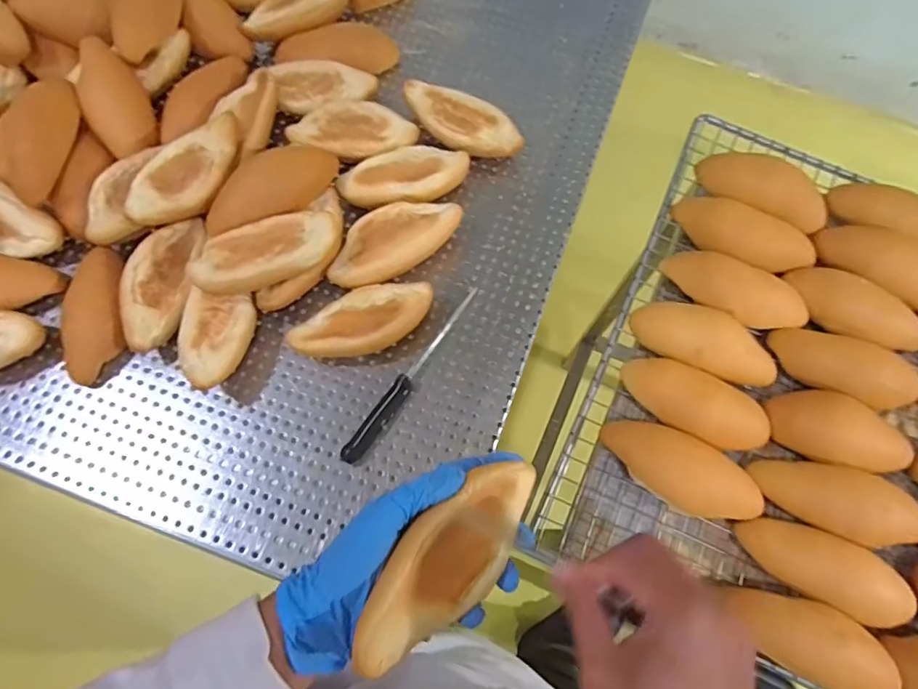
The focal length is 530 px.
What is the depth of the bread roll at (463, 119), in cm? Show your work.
Opposite edges: (405, 99), (523, 141)
Real size across the line of sight ≈ 14.6 cm
Size in the image = √((523 - 405)² + (141 - 99)²) = 125 px
Distance = focal length · real size / size in the image = 530 · 14.6 / 125 = 61.9 cm
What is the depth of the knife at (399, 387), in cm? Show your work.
Opposite edges: (477, 291), (345, 461)
Real size across the line of sight ≈ 21.7 cm
Size in the image = √((477 - 345)² + (461 - 291)²) = 215 px
Distance = focal length · real size / size in the image = 530 · 21.7 / 215 = 53.5 cm
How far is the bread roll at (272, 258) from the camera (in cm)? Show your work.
Opposite edges: (189, 279), (337, 229)
Real size across the line of sight ≈ 15.2 cm
Size in the image = √((337 - 189)² + (279 - 229)²) = 156 px
Distance = focal length · real size / size in the image = 530 · 15.2 / 156 = 51.6 cm
